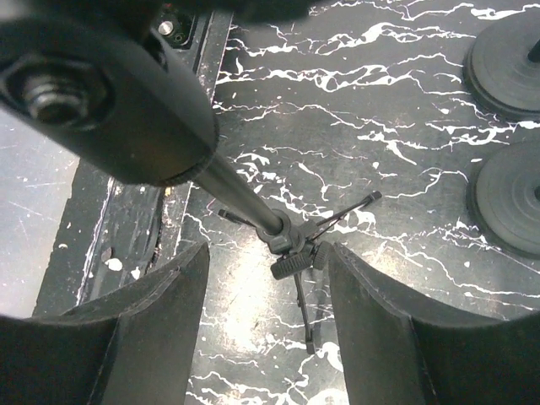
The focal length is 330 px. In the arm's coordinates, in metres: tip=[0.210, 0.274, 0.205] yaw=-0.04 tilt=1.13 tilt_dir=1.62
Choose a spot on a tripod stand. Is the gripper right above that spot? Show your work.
Tripod stand: at (283, 238)
Where the gripper would land: (267, 249)
Gap right in the image ≈ 0.005 m
Gap up in the image ≈ 0.009 m
Image right, in the arm's axes = (cos(yaw), sin(yaw)) = (cos(-0.04), sin(-0.04)) = (0.999, -0.040)
Image up, in the arm's axes = (-sin(yaw), cos(yaw)) = (0.040, 0.999)
Move = gap right · image right + gap up · image up = 0.005 · (0.999, -0.040) + 0.009 · (0.040, 0.999) = (0.005, 0.009) m
Goal = tip + move = (0.210, 0.274) + (0.005, 0.009) = (0.215, 0.283) m
Length of the move = √(0.005² + 0.009²) = 0.010 m
Lined up (within 0.02 m)? 0.010 < 0.02, so yes
